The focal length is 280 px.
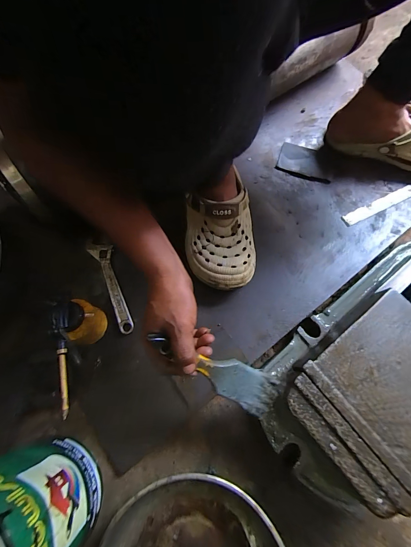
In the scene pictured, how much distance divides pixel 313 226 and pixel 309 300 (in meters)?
0.146

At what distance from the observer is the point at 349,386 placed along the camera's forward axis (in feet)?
1.140

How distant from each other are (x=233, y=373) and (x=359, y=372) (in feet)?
0.519

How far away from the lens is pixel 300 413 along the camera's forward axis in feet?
1.128

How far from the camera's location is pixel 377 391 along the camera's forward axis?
34.6cm

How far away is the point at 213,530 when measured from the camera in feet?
1.338

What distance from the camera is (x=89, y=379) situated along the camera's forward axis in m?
0.457

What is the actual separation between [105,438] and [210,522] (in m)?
0.193

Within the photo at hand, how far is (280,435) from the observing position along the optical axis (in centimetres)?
41.1

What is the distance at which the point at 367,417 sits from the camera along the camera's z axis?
0.338m

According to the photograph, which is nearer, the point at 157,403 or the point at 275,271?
the point at 157,403

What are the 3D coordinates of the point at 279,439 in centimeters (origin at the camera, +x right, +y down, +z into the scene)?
(10.8, 24.1, 41.2)

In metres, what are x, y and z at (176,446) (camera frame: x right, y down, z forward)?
(-0.044, 0.264, 0.432)

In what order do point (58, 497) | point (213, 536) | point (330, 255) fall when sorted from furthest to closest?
point (330, 255) → point (213, 536) → point (58, 497)

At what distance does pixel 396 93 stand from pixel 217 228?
377mm

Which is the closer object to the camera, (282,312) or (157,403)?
(157,403)

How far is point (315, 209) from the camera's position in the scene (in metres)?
0.543

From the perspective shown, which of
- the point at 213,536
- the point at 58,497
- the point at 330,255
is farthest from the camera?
the point at 330,255

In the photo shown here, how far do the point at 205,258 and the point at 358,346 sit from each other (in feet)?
0.828

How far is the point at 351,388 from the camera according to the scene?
347 millimetres

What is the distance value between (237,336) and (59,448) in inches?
11.97

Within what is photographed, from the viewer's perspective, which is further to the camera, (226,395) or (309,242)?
(309,242)

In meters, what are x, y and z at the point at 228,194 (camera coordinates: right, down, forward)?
(0.038, -0.130, 0.446)
